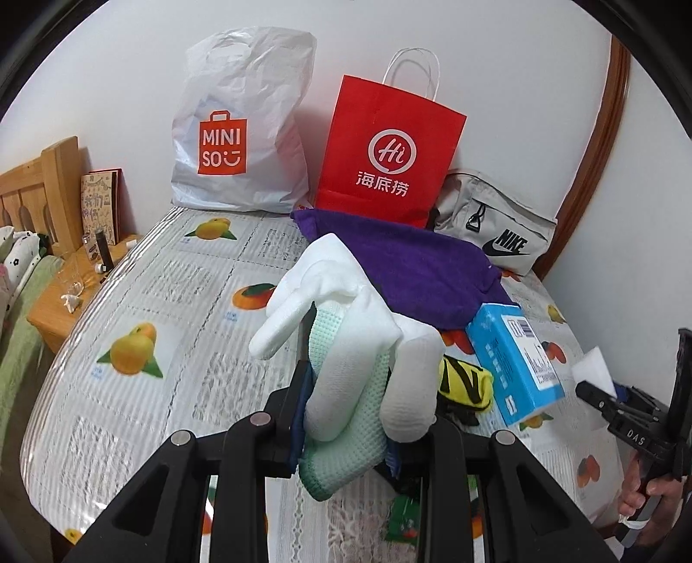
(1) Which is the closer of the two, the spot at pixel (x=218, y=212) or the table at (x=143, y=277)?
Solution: table at (x=143, y=277)
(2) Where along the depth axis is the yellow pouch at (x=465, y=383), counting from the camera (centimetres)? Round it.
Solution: 26
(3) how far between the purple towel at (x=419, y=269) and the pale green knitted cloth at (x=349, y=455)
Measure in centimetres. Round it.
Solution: 39
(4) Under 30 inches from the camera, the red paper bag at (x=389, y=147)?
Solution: yes
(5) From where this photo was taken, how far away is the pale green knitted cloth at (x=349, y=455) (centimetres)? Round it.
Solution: 8
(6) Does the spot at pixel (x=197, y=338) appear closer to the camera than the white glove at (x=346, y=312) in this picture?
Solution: no
